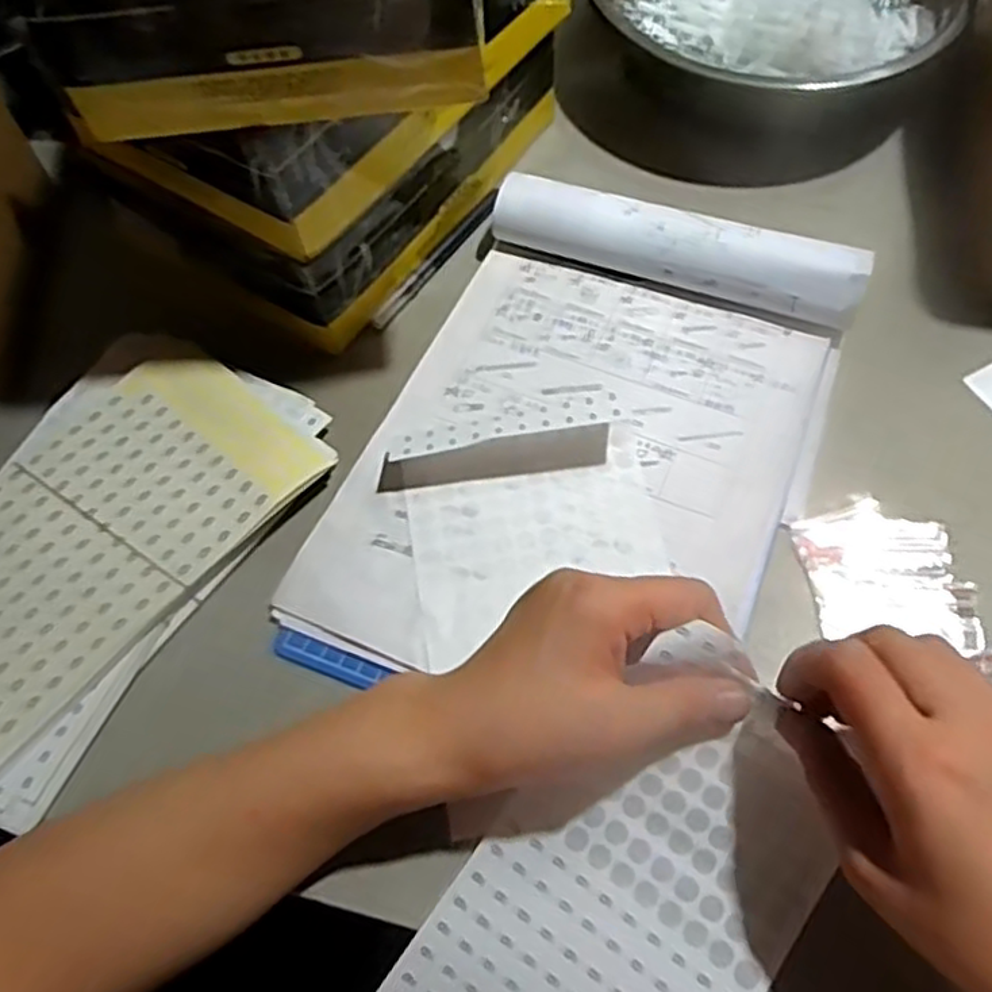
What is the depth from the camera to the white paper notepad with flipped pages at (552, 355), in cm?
43.5
